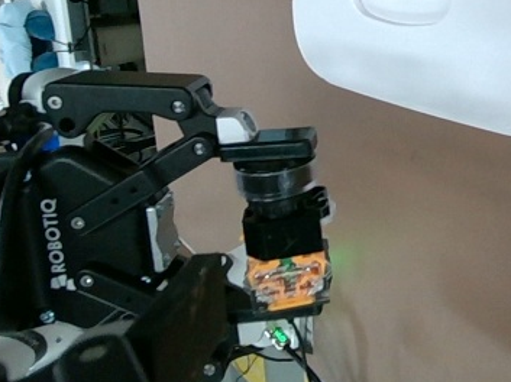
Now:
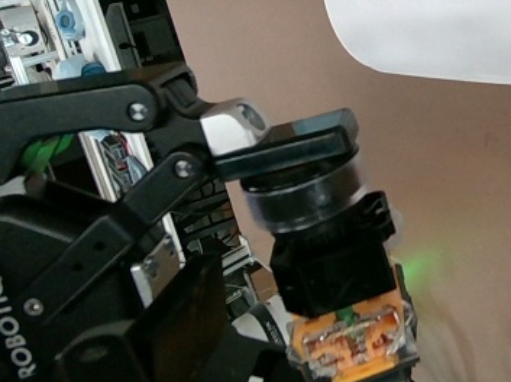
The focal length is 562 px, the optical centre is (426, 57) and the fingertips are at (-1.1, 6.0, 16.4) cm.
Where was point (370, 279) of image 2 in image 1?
[307, 242]
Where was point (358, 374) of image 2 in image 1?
[286, 304]
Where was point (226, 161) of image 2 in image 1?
[228, 149]
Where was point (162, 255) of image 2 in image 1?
[166, 203]
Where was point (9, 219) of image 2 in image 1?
[71, 161]
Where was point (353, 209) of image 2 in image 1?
[305, 194]
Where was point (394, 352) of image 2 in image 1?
[313, 294]
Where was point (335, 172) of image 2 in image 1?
[297, 169]
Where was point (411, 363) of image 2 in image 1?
[323, 304]
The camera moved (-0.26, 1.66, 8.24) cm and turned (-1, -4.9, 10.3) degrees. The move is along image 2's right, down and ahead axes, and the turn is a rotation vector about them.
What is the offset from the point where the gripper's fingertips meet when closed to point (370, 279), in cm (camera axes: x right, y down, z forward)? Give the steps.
Match in image 1: (307, 242)
Lens distortion: small
With the camera's turn undone = (307, 242) rotated by (1, 4.9, -10.3) degrees = (390, 243)
Parallax in y = 243 - 279 = -36 px
Pixels from centre = 243 - 57 = 186 px
Depth = (focal length * move down - pixels from centre * move ahead) / parallax = (562 * 1.66 - 186 * 8.24) / (-36) = (932.92 - 1532.64) / (-36) = -599.72 / (-36) = 16.7 cm
Right of the camera = (x - centre x) * depth / focal length = (370 - 426) * 16.7 / 562 = -1.7 cm
Down from the camera = (y - centre y) * depth / focal length = (279 - 57) * 16.7 / 562 = 6.6 cm
Offset = (right, down, depth) - fingertips = (-1.7, 6.6, 16.7) - (-1.1, 6.0, 16.4) = (-0.6, 0.6, 0.3) cm
Between the fingers? yes
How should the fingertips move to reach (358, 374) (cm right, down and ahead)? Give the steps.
Match in image 1: (286, 304)
Lens distortion: small
With the camera's turn undone = (286, 304) rotated by (1, 4.9, -10.3) degrees = (381, 305)
Parallax in y = 305 - 374 = -69 px
Pixels from centre = 305 - 57 = 248 px
Depth = (focal length * move down - pixels from centre * move ahead) / parallax = (562 * 1.66 - 248 * 8.24) / (-69) = (932.92 - 2043.52) / (-69) = -1110.6 / (-69) = 16.1 cm
Right of the camera = (x - centre x) * depth / focal length = (358 - 426) * 16.1 / 562 = -1.9 cm
Down from the camera = (y - centre y) * depth / focal length = (374 - 57) * 16.1 / 562 = 9.1 cm
Offset = (right, down, depth) - fingertips = (-1.9, 9.1, 16.1) - (-1.1, 6.0, 16.4) = (-0.8, 3.1, -0.3) cm
Between the fingers? no
